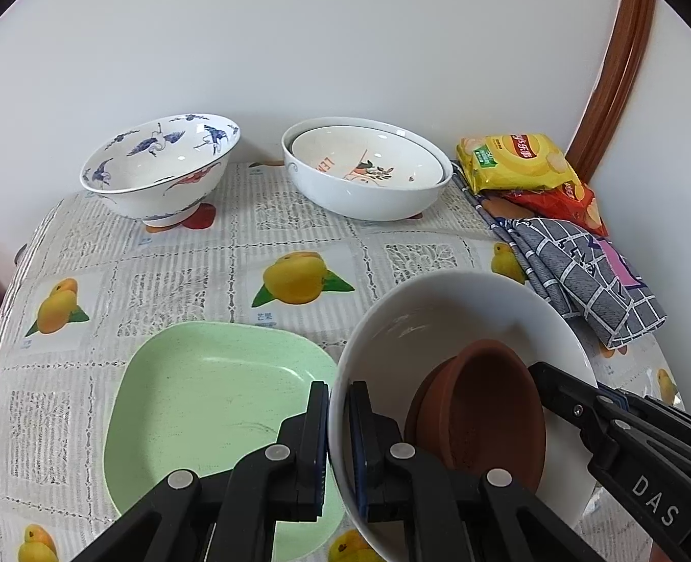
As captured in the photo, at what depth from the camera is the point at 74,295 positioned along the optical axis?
0.724 ft

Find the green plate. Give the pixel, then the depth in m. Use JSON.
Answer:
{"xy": [209, 395], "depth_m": 0.181}

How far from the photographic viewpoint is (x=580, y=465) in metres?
0.09

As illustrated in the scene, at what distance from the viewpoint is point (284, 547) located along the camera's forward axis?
0.397ft

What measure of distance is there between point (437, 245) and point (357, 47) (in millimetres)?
286

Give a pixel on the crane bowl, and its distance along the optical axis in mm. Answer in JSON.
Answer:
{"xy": [158, 170], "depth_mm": 327}

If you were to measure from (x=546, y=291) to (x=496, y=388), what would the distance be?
0.25 m

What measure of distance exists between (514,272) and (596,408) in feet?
0.90

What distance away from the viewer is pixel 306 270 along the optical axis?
0.27m

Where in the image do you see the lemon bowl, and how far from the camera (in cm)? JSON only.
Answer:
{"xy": [367, 160], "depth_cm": 40.8}

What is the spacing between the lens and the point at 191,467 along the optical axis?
5.84 inches

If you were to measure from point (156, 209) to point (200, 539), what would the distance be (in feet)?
0.90

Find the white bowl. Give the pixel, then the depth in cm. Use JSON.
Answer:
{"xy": [449, 313], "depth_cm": 13.1}

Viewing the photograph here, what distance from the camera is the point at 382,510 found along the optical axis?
60 millimetres

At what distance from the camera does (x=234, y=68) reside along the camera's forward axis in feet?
1.03

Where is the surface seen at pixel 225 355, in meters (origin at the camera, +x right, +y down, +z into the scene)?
(-0.080, 0.049, 0.197)

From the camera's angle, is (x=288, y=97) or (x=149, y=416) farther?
(x=288, y=97)

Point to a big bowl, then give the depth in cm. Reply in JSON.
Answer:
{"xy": [367, 195], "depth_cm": 28.2}

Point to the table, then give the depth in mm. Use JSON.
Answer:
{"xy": [240, 241], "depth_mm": 295}

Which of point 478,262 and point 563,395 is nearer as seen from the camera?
point 563,395

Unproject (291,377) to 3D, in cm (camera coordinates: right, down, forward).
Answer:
(-3.5, 6.3, 19.8)

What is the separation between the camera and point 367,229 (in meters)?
0.34

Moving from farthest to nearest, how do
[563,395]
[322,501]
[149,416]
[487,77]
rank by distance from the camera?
[487,77], [149,416], [563,395], [322,501]
